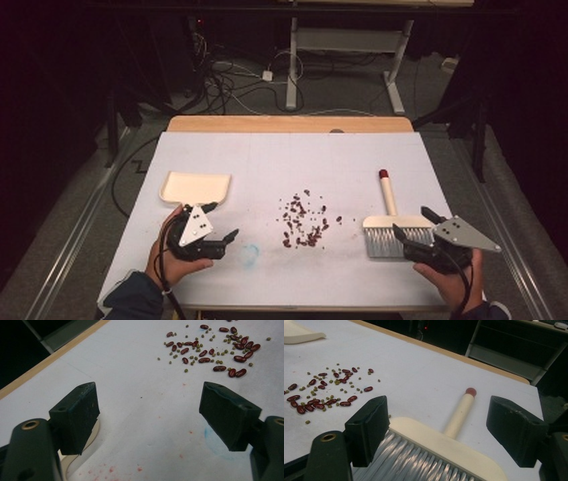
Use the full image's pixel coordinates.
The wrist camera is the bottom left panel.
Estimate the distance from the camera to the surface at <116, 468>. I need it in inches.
6.3 inches
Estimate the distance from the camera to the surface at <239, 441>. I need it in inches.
3.1 inches
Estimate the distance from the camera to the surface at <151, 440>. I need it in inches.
6.6 inches
